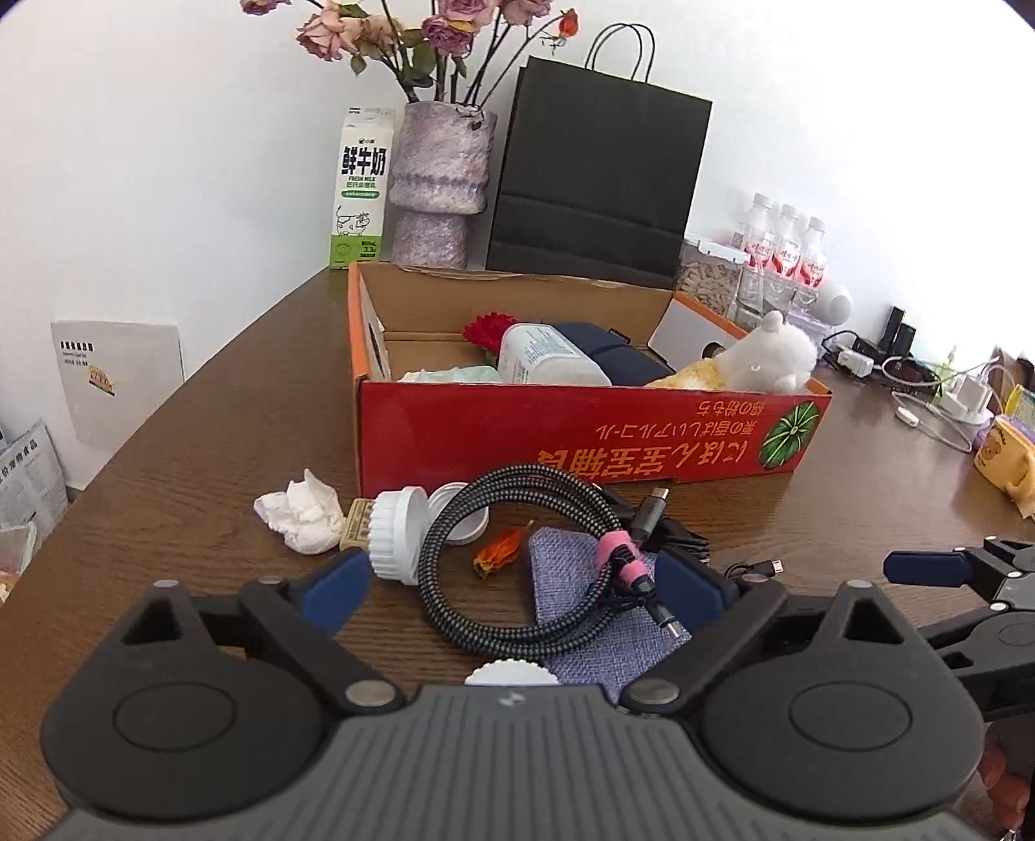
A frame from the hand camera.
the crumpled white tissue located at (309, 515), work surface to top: 0.02 m
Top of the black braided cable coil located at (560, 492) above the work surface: 0.04 m
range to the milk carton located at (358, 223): 0.59 m
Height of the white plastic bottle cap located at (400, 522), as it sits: 0.04 m
